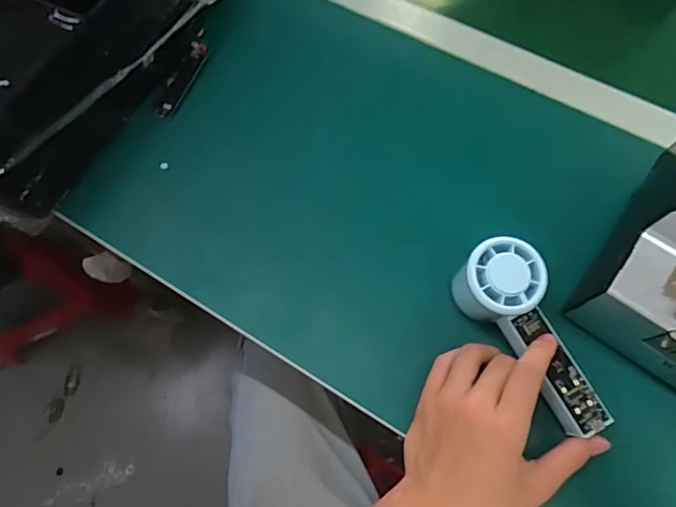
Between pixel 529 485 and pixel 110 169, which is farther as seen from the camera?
pixel 110 169

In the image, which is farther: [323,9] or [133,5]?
[323,9]

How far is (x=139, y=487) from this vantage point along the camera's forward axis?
3.374 feet

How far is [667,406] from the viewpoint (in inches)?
14.96

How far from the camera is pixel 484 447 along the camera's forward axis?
0.313 meters

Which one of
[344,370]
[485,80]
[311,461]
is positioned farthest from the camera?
[311,461]

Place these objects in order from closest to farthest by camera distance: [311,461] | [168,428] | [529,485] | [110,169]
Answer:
[529,485] < [110,169] < [311,461] < [168,428]

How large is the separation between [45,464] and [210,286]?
90.7 cm

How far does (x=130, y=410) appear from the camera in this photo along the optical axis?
3.519 feet

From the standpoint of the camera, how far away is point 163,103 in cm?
47.1

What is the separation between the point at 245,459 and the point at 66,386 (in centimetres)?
72.8

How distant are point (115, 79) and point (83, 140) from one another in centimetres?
6.4

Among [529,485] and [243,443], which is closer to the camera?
[529,485]

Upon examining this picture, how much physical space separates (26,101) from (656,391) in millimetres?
583

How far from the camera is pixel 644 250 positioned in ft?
1.059

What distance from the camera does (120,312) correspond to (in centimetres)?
109.4

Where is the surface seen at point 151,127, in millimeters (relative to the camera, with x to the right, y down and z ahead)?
(-182, -123, 462)

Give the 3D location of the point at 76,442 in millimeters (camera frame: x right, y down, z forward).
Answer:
(-577, 418, 1045)

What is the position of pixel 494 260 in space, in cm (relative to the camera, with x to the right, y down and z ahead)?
(11.5, 0.5, 34.8)

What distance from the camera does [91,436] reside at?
1051mm

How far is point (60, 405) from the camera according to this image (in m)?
1.068

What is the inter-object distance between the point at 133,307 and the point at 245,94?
77.1cm

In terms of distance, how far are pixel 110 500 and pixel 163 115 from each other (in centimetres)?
91.7
